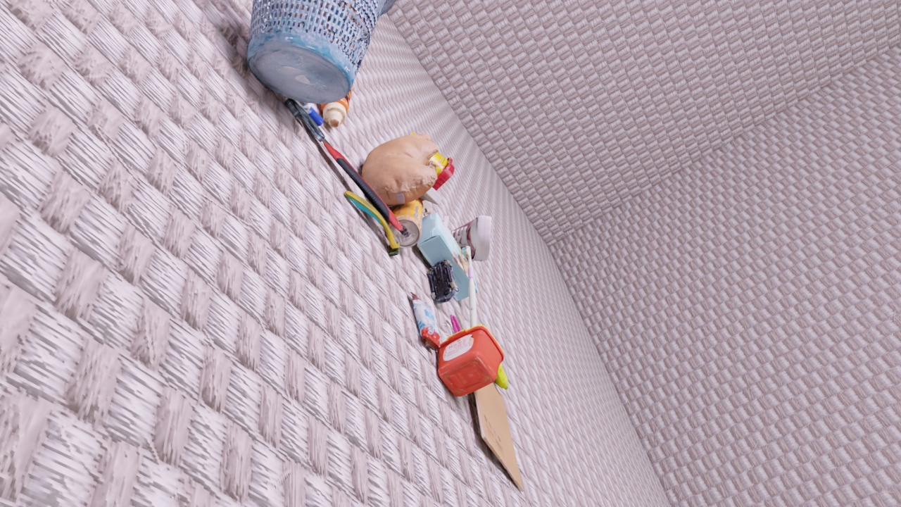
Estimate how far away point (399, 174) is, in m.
1.143
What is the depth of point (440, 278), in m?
1.160
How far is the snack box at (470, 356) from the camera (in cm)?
98.1
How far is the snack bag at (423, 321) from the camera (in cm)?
100.5
